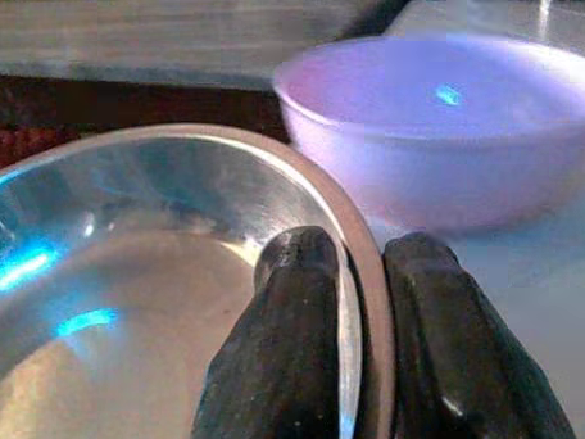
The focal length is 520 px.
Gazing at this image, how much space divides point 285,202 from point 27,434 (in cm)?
9.5

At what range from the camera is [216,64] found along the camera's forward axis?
0.474 m

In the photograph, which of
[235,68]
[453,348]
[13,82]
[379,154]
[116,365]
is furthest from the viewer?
[13,82]

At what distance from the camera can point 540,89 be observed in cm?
25.7

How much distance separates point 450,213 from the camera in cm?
19.9

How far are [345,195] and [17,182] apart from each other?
119 millimetres

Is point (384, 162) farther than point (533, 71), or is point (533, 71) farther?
point (533, 71)

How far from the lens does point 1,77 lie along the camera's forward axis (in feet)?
1.871

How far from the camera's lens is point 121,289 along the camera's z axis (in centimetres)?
17.3

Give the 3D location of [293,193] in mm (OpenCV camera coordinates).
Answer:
(0, -7, 130)

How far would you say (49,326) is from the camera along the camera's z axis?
0.173 metres

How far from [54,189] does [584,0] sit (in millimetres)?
647

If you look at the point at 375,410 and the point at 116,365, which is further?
the point at 116,365

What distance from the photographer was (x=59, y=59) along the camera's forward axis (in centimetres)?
52.6

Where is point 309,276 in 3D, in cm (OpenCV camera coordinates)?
(0.3, 0.8, 7.8)

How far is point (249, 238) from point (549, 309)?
0.111 m

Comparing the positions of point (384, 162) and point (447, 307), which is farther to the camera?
point (384, 162)

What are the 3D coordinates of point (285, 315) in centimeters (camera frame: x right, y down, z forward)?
(-0.1, 1.3, 7.0)

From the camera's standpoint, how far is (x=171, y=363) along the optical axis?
0.476 feet

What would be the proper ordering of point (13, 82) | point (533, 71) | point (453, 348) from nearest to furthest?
point (453, 348), point (533, 71), point (13, 82)

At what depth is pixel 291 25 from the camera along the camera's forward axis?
55.8cm

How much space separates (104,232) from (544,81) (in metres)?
0.217

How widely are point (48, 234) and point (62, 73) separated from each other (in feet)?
1.350
